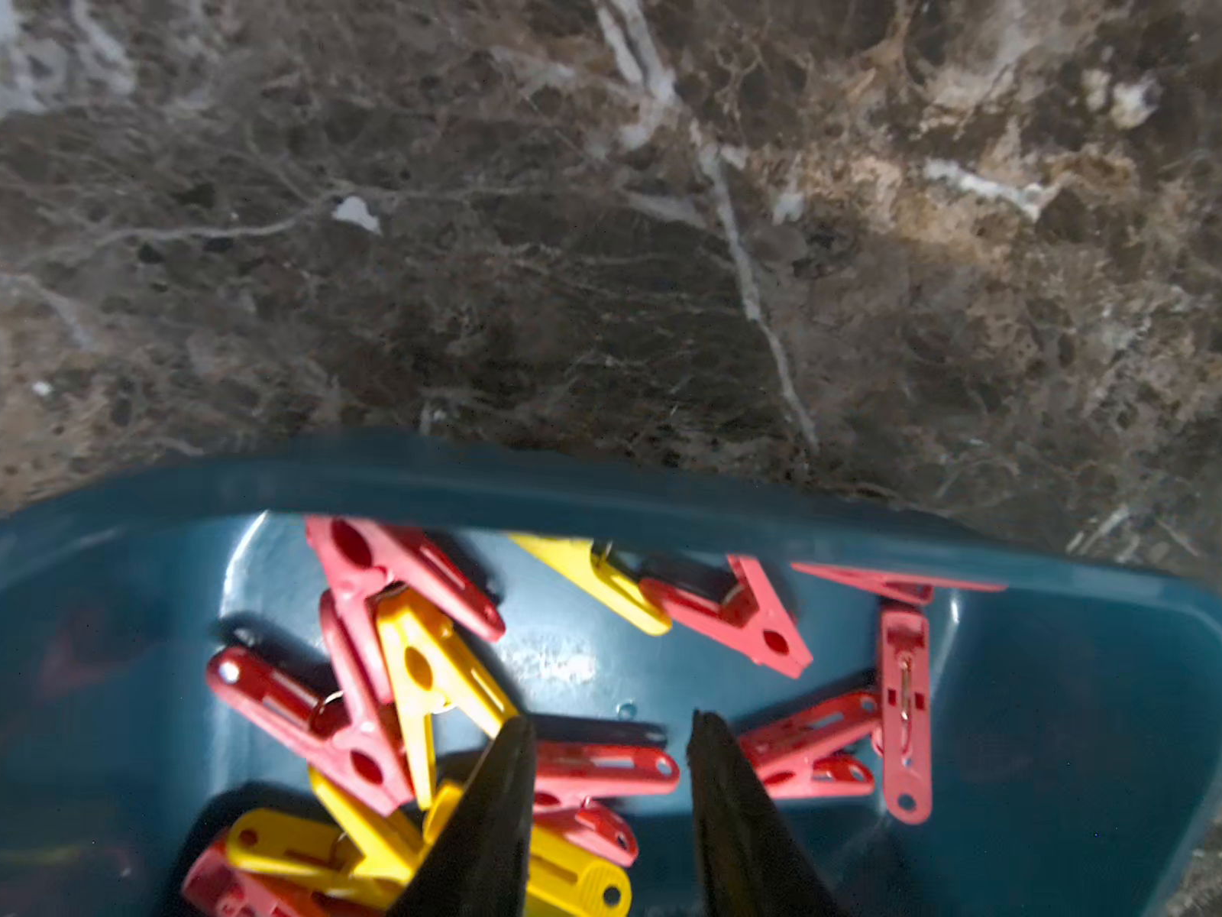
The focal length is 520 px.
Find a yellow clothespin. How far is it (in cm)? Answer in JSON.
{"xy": [437, 673], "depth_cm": 12.3}
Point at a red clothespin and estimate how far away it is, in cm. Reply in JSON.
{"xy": [748, 622], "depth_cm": 14.0}
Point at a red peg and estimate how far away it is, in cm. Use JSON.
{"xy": [905, 625], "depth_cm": 15.9}
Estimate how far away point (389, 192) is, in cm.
10.9
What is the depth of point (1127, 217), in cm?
15.5
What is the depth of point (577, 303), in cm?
12.4
